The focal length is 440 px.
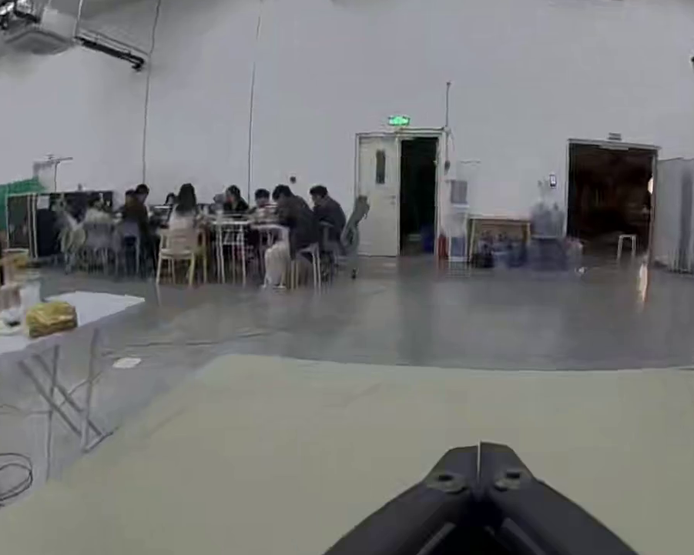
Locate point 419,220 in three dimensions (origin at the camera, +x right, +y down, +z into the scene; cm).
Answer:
(118.9, -95.1, 719.7)

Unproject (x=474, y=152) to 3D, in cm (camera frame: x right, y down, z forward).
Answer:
(200.0, -204.9, 668.7)

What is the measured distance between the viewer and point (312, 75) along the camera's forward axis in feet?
23.434

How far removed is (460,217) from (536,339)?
3.843 meters

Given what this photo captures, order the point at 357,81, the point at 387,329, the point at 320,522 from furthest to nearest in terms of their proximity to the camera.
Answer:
the point at 357,81, the point at 387,329, the point at 320,522

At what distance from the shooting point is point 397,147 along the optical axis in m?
7.023

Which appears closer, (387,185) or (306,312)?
(306,312)

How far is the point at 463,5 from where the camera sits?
20.485 ft

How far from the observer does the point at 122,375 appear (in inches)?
103.22

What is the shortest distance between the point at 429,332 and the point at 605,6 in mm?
6496

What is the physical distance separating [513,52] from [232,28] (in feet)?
17.006

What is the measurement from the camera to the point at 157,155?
8.183 meters

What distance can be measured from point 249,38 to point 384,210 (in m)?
4.136

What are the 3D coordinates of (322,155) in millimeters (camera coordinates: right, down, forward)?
(-474, -2063, 7355)

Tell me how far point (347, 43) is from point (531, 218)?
431.9 cm

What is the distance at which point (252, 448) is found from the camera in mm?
1006

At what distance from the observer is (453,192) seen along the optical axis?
6.771 metres

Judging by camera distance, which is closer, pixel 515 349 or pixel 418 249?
pixel 515 349

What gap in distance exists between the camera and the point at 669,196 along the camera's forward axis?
539.1cm

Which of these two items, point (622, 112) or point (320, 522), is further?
point (622, 112)

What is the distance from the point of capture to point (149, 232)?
5746 mm

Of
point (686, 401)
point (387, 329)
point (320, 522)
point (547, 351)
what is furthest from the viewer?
point (387, 329)

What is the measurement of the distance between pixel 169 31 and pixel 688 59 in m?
9.960
